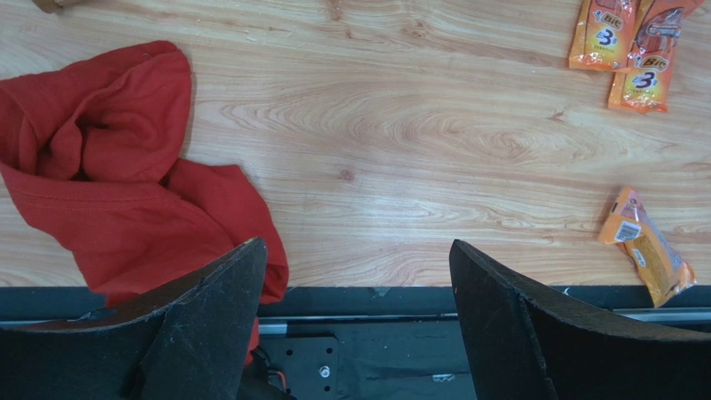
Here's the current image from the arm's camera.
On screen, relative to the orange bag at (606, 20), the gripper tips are lower.
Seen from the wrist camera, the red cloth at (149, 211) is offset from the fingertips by 17 centimetres left.
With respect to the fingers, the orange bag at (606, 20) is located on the right.
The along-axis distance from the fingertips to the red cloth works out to 10 centimetres.
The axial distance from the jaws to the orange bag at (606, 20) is 34 centimetres.
